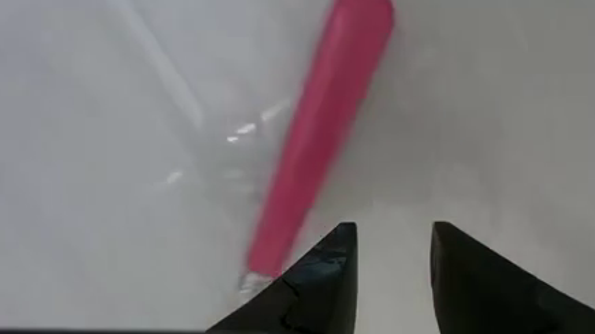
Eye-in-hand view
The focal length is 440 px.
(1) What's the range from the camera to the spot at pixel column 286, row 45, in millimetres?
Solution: 141 millimetres
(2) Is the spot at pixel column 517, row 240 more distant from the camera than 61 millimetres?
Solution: yes
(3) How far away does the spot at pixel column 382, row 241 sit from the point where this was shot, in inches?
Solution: 5.9 inches
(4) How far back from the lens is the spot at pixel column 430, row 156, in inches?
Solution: 5.6 inches
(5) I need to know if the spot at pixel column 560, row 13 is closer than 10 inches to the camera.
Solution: yes
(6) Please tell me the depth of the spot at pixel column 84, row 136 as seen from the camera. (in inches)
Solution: 5.9 inches
